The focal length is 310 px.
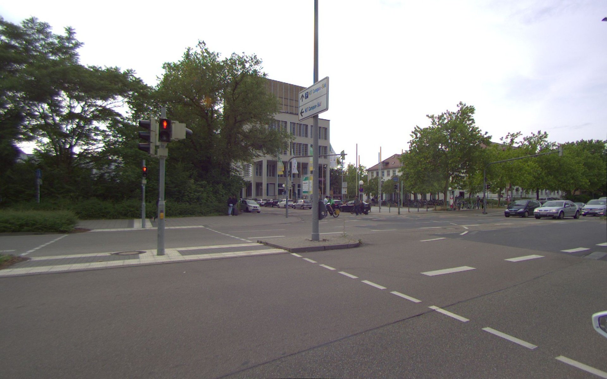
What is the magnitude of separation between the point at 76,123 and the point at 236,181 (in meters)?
14.2

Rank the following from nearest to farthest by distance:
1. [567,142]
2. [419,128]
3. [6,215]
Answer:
[6,215] → [419,128] → [567,142]

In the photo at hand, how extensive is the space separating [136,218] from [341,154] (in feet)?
59.7

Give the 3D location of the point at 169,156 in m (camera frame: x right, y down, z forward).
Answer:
(-13.22, -3.31, 30.30)

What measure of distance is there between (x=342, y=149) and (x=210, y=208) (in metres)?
13.2

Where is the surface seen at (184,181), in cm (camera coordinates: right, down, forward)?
(-949, -80, 2439)

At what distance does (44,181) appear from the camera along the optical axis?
19.9 m

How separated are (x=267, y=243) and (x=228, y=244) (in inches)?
42.2

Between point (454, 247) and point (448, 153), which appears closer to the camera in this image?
point (454, 247)

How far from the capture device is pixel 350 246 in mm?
8387

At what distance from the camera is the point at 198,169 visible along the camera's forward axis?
98.4 ft

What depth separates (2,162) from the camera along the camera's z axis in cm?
2067

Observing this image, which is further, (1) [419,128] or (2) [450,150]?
(1) [419,128]

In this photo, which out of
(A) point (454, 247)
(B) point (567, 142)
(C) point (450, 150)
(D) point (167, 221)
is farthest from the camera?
(B) point (567, 142)

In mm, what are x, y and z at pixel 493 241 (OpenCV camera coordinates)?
(5760, 1472, 9565)

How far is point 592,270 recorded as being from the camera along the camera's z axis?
240 inches

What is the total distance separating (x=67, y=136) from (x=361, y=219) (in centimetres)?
2064

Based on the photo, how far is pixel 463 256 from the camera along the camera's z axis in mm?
7361

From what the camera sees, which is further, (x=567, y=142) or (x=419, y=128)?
(x=567, y=142)

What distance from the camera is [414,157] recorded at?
3724 cm

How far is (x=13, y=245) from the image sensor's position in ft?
29.7

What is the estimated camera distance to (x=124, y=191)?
22.2 meters

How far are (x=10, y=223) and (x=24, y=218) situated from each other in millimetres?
510
